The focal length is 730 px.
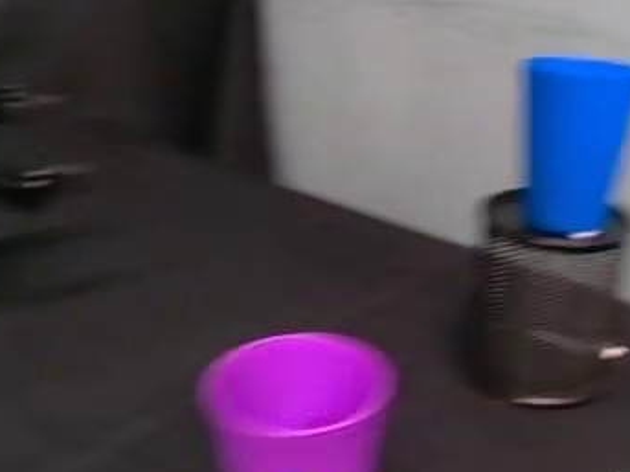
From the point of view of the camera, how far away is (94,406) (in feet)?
1.259

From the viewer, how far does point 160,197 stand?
692mm

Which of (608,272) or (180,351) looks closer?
(608,272)

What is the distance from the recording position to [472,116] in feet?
2.860

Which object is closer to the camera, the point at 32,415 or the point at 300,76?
the point at 32,415

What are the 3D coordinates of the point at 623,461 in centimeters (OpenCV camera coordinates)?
(15.0, 11.0, 33.2)

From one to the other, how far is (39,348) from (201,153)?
67.4 centimetres

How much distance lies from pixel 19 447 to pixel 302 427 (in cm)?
14.3

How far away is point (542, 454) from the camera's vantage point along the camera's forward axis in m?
0.340

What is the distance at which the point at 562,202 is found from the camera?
35.3 centimetres

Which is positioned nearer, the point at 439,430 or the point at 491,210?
the point at 439,430

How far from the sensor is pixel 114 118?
974 mm

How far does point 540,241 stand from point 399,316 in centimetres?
14.7

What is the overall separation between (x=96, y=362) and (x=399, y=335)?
177 mm

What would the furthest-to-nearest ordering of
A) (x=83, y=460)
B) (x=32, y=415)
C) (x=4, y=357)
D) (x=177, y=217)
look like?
1. (x=177, y=217)
2. (x=4, y=357)
3. (x=32, y=415)
4. (x=83, y=460)

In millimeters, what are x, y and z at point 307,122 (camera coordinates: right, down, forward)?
(-8, -169, 1096)

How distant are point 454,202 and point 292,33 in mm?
355

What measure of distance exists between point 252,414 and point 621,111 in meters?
0.218

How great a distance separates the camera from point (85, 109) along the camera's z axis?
948 mm

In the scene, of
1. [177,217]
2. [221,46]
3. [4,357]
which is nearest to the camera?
[4,357]

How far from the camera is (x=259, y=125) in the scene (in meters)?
1.093

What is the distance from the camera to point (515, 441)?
13.78 inches

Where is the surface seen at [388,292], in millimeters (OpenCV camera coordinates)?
(52, 40, 506)
